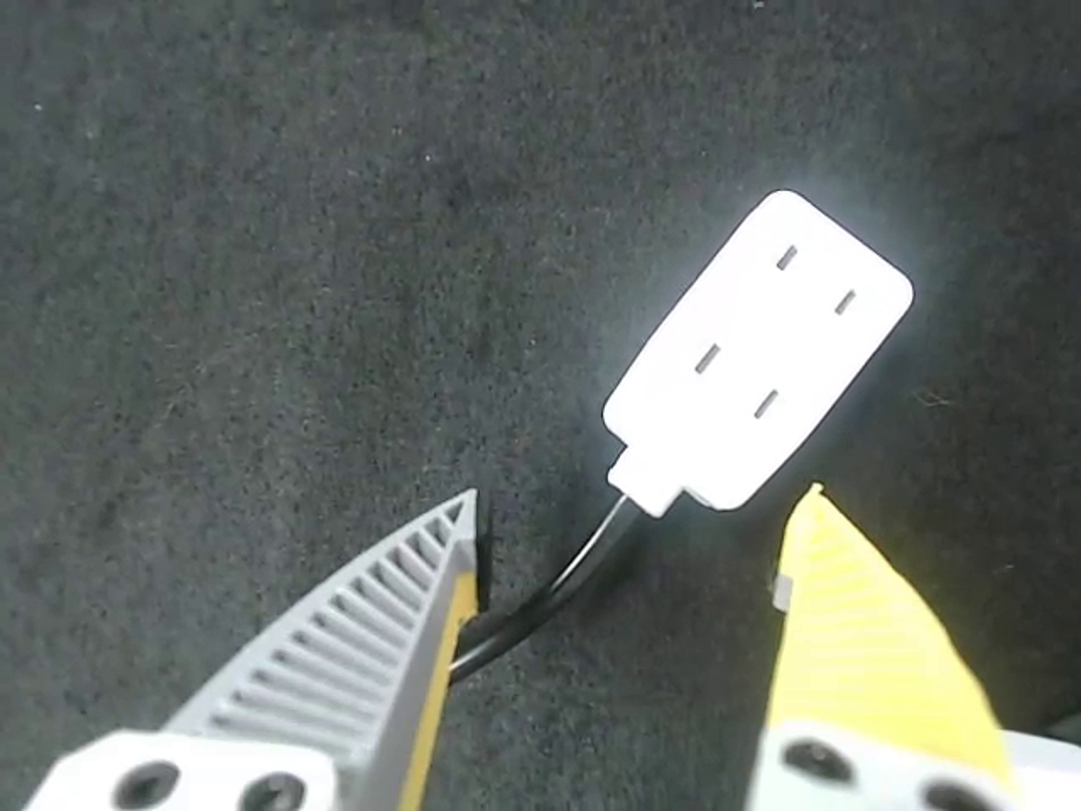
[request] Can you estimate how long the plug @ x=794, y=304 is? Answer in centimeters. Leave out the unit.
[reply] 5.7
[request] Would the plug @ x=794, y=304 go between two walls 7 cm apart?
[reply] Yes.
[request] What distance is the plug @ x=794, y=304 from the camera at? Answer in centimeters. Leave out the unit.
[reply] 12.6
